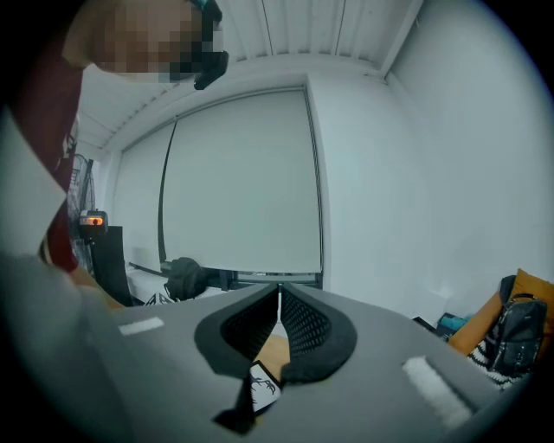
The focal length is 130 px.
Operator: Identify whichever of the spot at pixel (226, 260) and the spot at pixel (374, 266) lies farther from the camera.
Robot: The spot at pixel (226, 260)
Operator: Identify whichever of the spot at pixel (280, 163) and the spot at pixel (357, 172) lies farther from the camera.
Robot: The spot at pixel (280, 163)
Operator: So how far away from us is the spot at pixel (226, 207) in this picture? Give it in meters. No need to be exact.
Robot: About 1.13 metres
